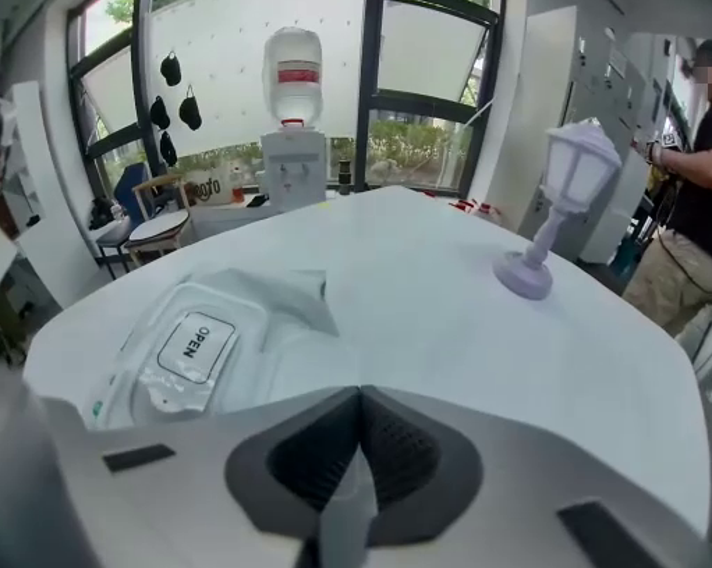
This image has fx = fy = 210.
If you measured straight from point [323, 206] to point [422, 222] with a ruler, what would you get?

6.6 inches.

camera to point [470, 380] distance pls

5.2 inches.

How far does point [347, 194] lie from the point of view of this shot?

61.4 inches.

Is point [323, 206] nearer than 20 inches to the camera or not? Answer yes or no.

Yes.

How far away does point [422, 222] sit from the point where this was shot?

12.8 inches.

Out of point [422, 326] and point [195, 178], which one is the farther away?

Point [195, 178].

